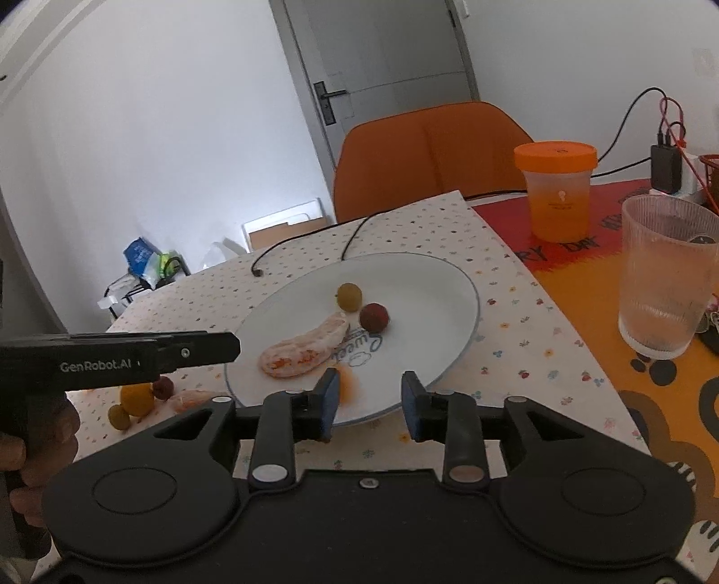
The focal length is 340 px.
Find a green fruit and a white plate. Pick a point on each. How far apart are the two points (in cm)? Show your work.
Green fruit: at (348, 293), depth: about 31.1 cm
White plate: at (430, 301), depth: about 28.3 cm
Offset across the image: about 7.2 cm
Depth offset = 31.1 - 28.3 = 2.8 cm
Distance = sqrt(offset across the image^2 + depth offset^2) = sqrt(7.2^2 + 2.8^2) = 7.7 cm
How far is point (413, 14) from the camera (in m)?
1.207
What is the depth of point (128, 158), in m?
1.482
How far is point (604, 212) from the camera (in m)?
0.375
